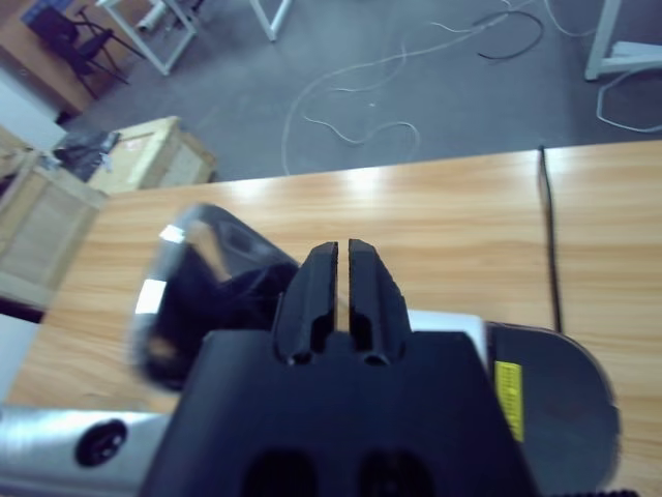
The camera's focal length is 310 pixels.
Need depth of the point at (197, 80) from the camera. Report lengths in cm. 273.5 cm
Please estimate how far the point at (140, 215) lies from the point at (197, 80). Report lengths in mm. 2631 mm
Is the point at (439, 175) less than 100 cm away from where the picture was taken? yes
